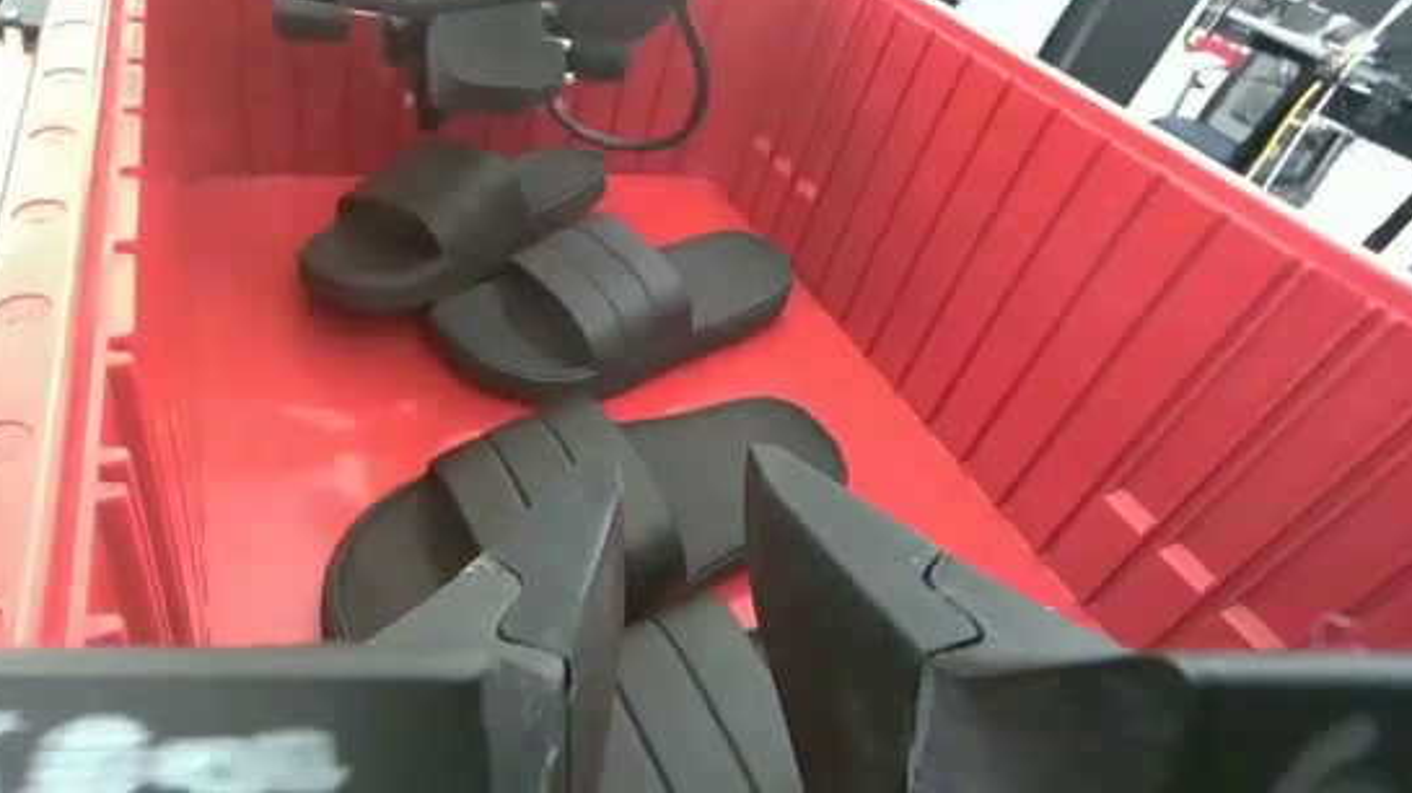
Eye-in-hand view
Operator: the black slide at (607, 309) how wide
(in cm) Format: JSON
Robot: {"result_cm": 9.8}
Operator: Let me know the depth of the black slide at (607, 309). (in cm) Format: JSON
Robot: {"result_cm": 44.1}
